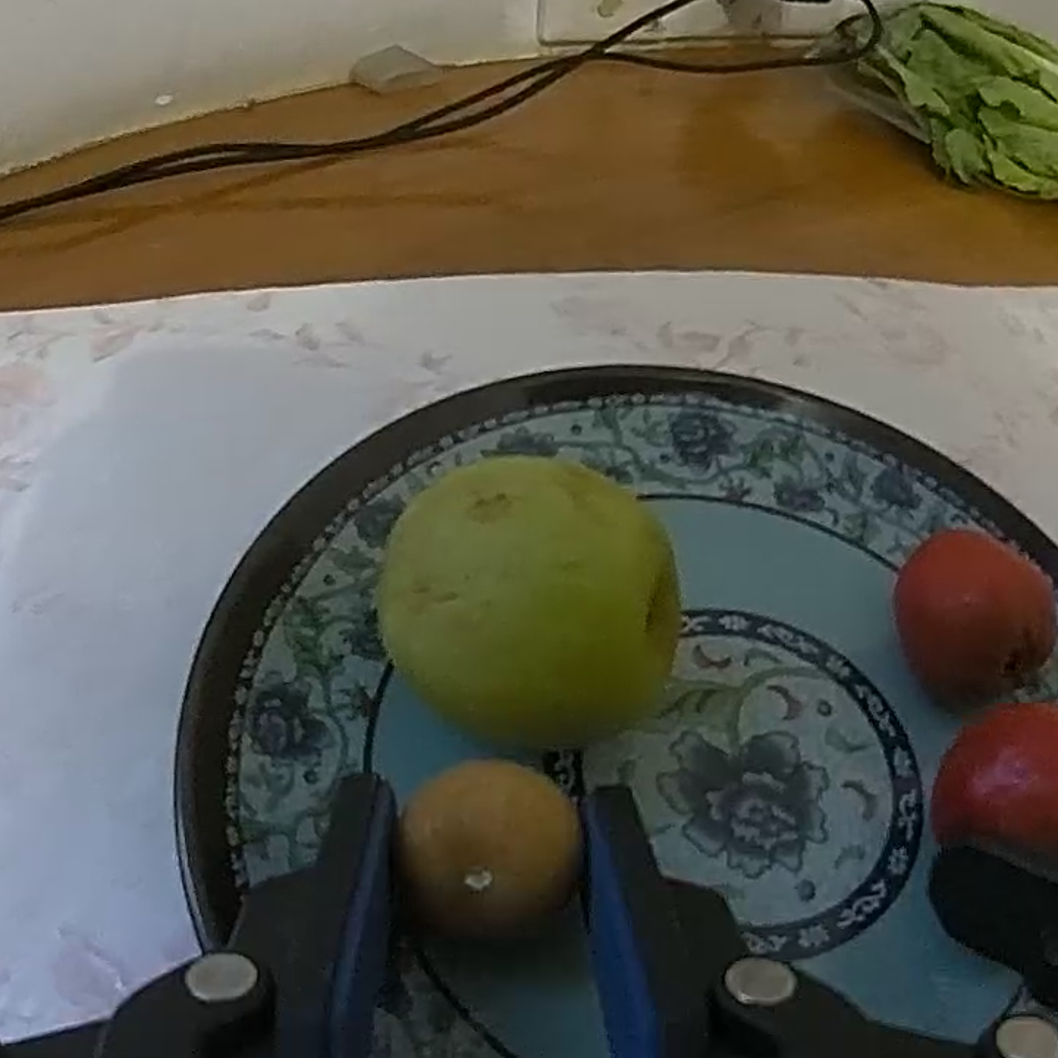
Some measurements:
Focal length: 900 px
Which is closer to the camera if you compare the red apple at <1041, 778> and the blue-and-white floral ceramic plate? the red apple
Before I pick it up, is the green apple at <527, 592> wider than 10cm? no
Depth to the green apple at <527, 592>, please. 11.6cm
Depth of the small brown round fruit at <486, 850> from the viewer? 10.7cm
